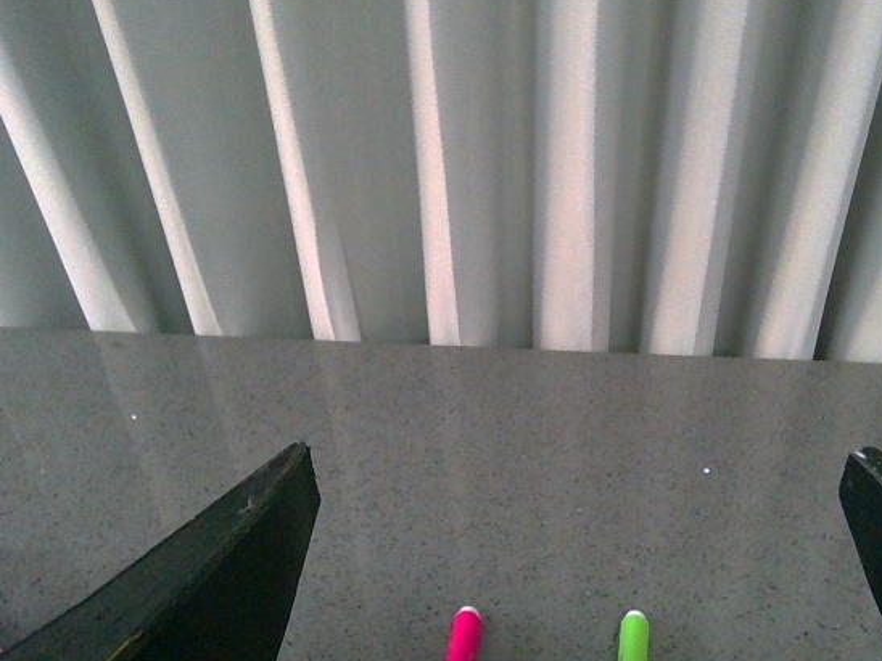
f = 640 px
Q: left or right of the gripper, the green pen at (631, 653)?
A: Right.
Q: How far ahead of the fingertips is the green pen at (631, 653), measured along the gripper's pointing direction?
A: 13.5 centimeters.
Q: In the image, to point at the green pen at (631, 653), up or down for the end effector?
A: Down.
